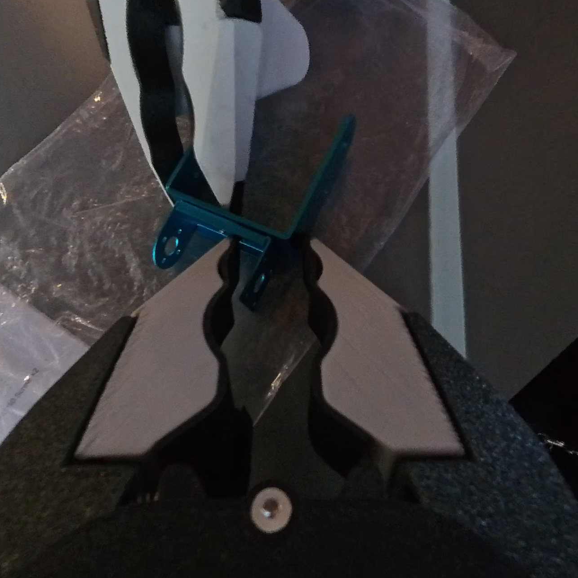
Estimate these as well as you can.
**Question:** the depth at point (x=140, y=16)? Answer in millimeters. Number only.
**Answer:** 130

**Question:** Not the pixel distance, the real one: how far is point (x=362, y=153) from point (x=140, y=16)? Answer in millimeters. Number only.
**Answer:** 105

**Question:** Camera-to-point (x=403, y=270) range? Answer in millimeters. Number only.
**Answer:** 151

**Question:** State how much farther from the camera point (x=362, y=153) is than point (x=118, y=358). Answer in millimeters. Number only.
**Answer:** 88

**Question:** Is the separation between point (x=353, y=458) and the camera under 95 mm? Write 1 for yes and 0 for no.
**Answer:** 1

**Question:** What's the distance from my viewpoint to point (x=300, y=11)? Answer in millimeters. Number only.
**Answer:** 196

